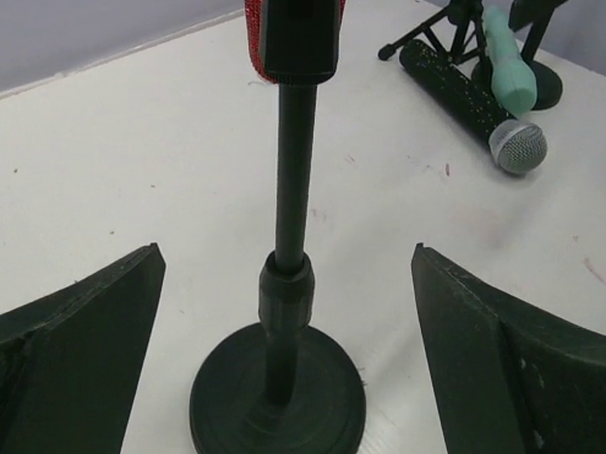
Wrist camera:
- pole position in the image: (294, 182)
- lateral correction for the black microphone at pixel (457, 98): Right 6.7 inches
